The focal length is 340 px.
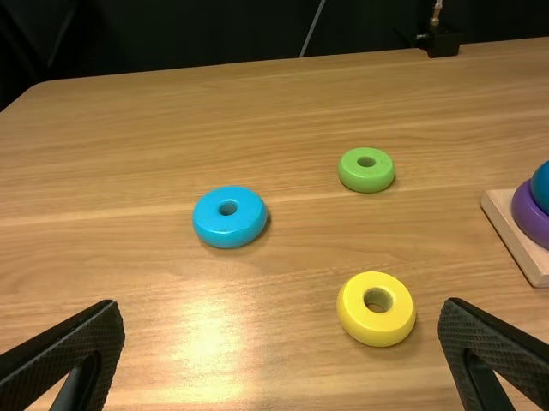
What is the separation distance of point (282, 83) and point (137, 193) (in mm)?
277

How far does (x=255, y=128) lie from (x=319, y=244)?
0.645ft

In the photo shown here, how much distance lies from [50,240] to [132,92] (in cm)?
29.7

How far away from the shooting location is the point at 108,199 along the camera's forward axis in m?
0.331

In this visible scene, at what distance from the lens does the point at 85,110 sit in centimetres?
48.1

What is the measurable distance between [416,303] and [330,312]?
5.9cm

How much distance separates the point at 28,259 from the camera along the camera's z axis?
28.1 centimetres

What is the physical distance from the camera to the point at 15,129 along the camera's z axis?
455 millimetres

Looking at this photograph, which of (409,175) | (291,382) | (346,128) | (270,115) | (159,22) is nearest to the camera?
(291,382)

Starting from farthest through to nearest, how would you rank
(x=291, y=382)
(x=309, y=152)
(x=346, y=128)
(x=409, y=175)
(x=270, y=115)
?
(x=270, y=115)
(x=346, y=128)
(x=309, y=152)
(x=409, y=175)
(x=291, y=382)

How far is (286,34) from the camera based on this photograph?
0.590m

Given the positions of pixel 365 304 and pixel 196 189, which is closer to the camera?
pixel 365 304

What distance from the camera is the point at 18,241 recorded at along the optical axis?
0.976 ft

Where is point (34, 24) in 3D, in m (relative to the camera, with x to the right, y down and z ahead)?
(-0.408, -0.303, 0.559)

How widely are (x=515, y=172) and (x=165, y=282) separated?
0.330 meters

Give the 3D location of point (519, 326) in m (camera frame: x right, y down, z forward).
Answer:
(0.153, 0.078, 0.209)

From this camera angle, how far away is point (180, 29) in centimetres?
57.6

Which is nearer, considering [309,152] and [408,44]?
[309,152]

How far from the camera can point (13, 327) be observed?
0.234 m

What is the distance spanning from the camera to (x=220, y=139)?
0.397 m

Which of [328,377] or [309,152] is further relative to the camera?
[309,152]

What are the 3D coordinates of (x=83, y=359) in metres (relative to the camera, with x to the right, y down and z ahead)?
(-0.038, 0.031, 0.065)

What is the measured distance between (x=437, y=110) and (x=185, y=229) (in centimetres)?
32.9
